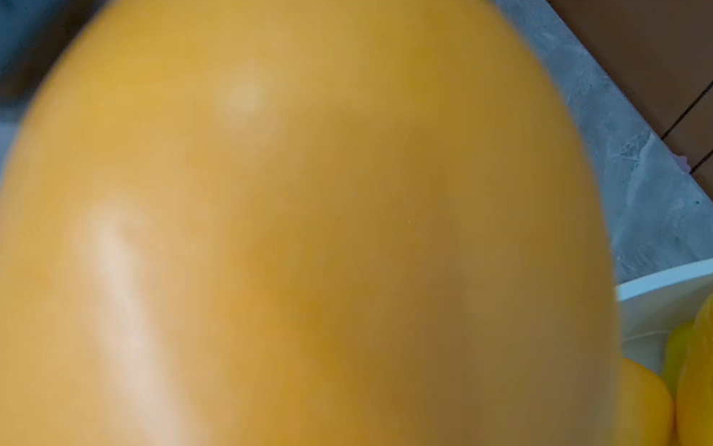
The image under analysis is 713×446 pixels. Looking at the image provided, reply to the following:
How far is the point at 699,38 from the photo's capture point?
1.423ft

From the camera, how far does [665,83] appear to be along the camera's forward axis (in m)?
0.47

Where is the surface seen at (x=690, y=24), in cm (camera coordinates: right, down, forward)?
(26.1, -14.1, 43.8)

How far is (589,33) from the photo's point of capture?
20.69 inches

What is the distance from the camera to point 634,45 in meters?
0.49

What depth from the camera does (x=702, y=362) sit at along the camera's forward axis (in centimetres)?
26.3

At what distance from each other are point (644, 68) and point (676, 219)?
0.470ft

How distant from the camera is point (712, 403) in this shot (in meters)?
0.25

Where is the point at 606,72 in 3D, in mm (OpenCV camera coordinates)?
(237, -130, 521)

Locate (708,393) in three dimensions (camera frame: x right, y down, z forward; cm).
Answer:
(17.3, 8.0, 25.0)

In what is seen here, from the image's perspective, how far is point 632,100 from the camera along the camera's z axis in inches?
19.86

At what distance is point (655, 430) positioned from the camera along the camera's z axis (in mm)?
261

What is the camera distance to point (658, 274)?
291 millimetres
